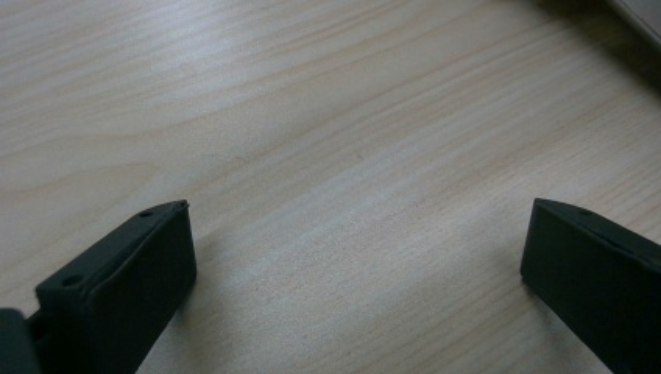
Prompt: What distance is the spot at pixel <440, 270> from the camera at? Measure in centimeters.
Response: 10.7 centimeters

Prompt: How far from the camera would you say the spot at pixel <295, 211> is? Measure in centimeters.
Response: 11.4 centimeters

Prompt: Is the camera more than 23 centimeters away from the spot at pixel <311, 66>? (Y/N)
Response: N

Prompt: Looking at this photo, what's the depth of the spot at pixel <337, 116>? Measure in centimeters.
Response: 13.2 centimeters

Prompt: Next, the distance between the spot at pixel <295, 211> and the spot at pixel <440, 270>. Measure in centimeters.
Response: 5.1 centimeters

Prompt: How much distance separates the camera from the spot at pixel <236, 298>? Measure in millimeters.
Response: 101 millimeters

